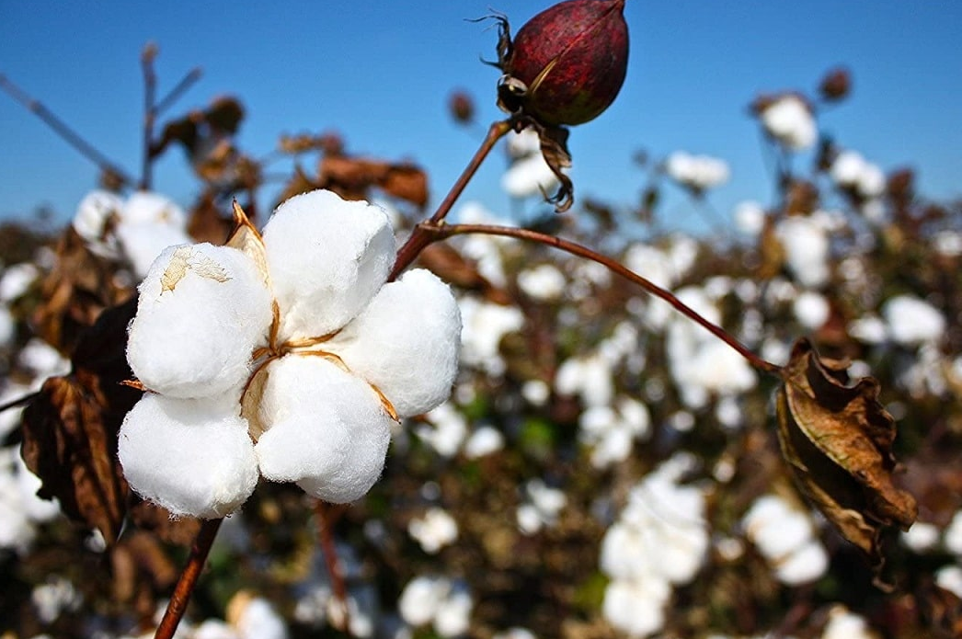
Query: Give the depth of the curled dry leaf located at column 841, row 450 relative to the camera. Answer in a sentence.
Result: The curled dry leaf located at column 841, row 450 sits about 24.9 cm away.
